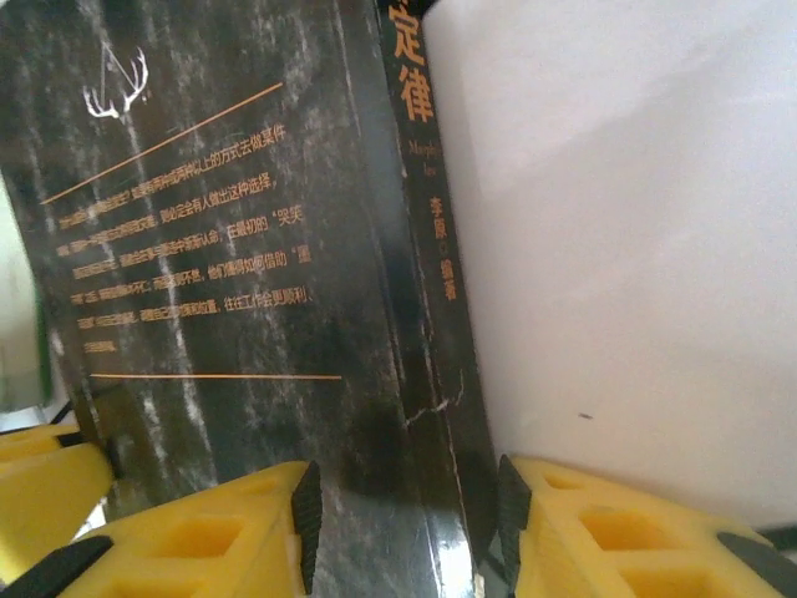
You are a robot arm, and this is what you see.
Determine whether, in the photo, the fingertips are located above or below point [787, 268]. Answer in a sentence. In the photo, the fingertips are below point [787, 268].
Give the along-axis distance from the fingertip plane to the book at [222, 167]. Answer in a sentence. The fingertips would draw level with the book at [222, 167] after a forward move of 1.1 in.
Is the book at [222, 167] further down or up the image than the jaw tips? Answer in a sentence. The book at [222, 167] is further up in the image.
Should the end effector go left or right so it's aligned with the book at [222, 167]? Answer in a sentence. Relative to my fingers, the book at [222, 167] is on my left.
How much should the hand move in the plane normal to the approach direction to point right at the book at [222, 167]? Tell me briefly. You'd move 1.4 in left and 2.1 in up.
